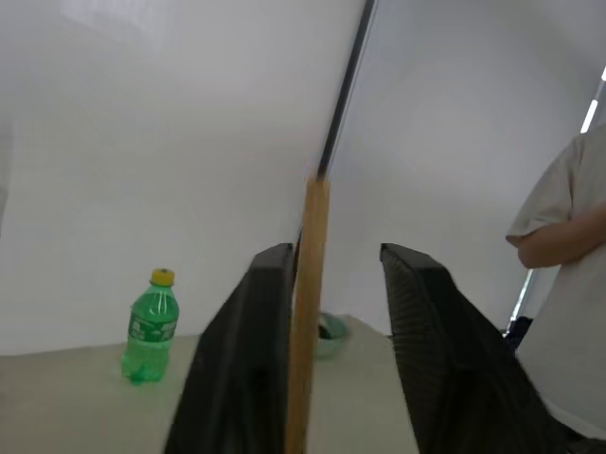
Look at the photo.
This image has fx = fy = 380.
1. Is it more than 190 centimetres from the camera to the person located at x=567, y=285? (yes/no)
No
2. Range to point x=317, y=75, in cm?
Looks like 81.4 centimetres.
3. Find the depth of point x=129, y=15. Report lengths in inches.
I'd say 21.4 inches.
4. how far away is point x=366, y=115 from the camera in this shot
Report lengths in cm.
89.3 centimetres.
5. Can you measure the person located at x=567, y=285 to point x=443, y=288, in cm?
Just about 95.5 centimetres.
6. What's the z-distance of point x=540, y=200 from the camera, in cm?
Somewhere near 87.3 centimetres.
